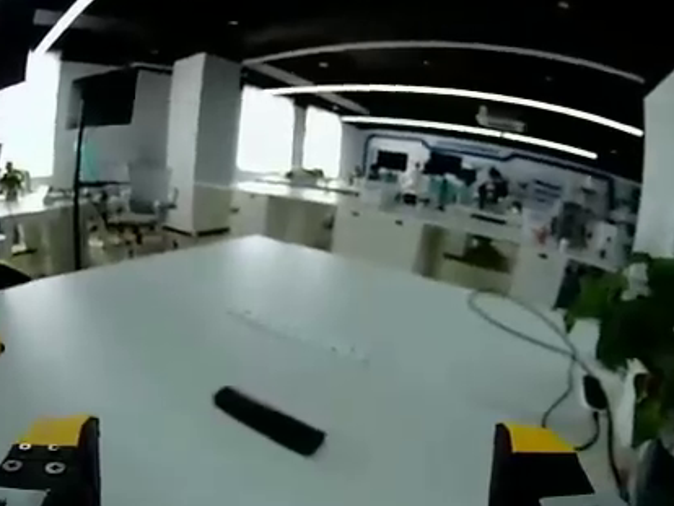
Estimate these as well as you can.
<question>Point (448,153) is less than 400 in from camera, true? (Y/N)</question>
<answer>Y</answer>
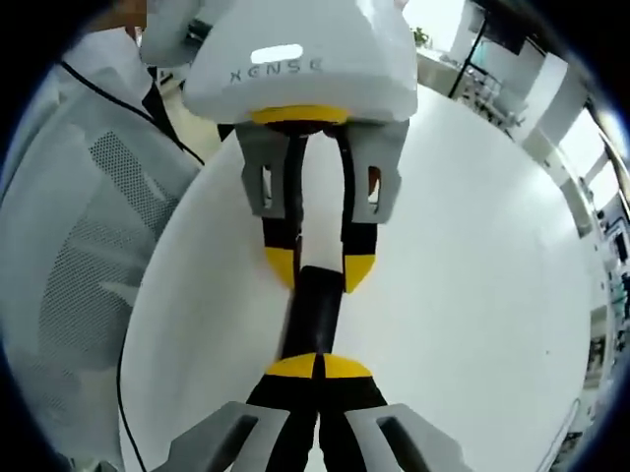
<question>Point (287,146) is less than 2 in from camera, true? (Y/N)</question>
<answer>N</answer>
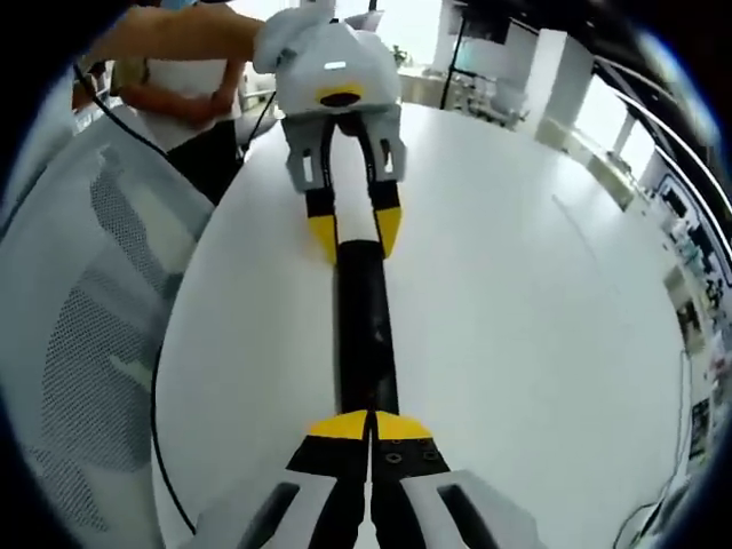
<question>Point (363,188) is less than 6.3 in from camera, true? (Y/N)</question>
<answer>N</answer>
